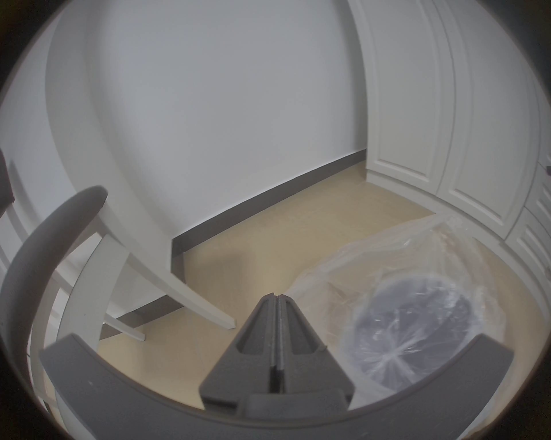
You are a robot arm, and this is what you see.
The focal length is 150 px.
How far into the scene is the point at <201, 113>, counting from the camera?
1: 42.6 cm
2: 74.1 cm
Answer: 1
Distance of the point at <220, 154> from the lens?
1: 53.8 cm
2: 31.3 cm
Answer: 1
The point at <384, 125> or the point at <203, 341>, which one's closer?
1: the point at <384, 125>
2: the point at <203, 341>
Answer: 2
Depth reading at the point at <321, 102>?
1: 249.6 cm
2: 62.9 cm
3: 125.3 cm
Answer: 2
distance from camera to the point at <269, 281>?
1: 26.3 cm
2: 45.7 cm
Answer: 2
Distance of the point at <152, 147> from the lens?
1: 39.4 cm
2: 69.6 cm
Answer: 1
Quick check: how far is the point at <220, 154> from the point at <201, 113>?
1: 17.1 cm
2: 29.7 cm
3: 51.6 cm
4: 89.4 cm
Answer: 1
